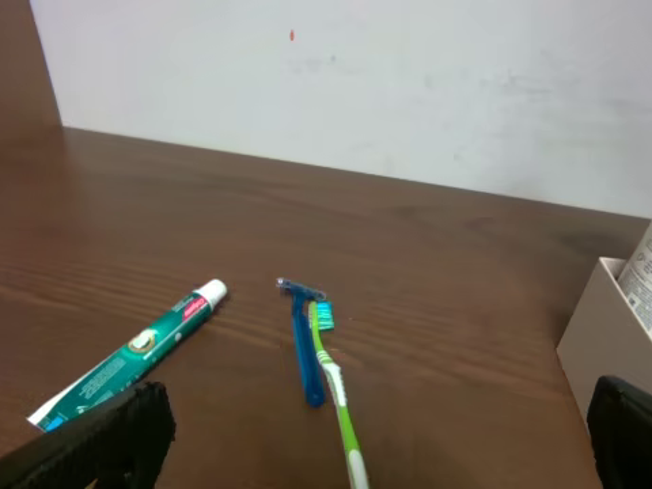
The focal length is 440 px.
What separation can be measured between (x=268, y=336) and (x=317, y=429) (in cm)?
9.1

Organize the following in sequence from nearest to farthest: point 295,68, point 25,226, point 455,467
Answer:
point 455,467 → point 25,226 → point 295,68

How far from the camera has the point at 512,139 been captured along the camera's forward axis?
0.545 meters

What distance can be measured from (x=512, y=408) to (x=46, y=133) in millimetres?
709

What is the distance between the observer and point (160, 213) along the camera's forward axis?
0.499 m

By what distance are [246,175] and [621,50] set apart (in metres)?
0.473

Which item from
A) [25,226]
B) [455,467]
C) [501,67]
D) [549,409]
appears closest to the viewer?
[455,467]

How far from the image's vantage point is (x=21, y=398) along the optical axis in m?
0.292

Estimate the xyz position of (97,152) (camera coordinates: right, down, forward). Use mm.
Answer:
(-308, -125, 630)

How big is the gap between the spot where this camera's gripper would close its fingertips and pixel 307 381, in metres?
0.210

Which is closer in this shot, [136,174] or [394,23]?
[394,23]

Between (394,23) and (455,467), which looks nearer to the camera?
(455,467)

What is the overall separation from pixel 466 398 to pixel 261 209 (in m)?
0.313

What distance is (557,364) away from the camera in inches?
12.94

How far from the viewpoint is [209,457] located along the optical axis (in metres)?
0.261

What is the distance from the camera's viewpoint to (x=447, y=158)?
0.579 meters

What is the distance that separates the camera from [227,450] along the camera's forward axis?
26.5 centimetres

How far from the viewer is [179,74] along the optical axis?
24.07 inches

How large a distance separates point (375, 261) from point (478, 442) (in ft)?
0.673

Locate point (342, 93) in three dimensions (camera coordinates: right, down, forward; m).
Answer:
(0.023, -0.195, 0.570)

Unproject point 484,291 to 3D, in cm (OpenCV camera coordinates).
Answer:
(15.0, 4.4, 40.4)

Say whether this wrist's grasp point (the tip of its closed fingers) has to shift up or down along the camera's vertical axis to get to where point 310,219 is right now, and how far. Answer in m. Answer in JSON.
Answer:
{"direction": "up", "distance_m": 0.062}

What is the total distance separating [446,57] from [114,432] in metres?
0.536

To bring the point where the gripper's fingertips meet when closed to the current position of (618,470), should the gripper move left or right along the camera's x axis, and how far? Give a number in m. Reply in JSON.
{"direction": "right", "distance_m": 0.048}

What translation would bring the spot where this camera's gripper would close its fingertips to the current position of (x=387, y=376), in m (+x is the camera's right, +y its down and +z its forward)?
(0.036, 0.061, 0.220)

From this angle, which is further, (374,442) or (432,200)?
(432,200)

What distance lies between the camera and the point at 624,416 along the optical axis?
7.7 cm
